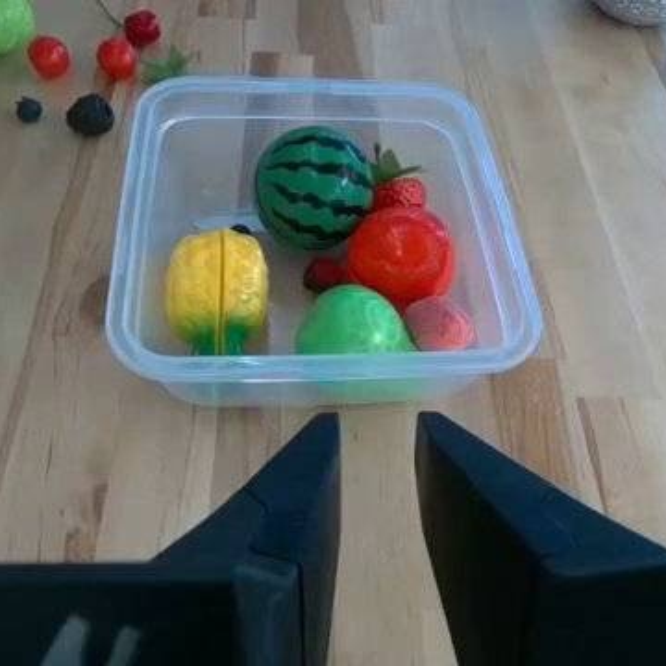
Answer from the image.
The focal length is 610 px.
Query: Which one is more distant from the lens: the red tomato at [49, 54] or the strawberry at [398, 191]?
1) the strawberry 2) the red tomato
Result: 2
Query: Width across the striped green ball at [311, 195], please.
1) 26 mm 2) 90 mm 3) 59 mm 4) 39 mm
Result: 3
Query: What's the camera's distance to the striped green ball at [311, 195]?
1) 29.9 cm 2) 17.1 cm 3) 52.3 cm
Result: 1
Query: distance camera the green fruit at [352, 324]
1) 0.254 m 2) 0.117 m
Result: 1
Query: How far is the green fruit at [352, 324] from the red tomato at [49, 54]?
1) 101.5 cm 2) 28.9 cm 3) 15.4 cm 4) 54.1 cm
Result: 2
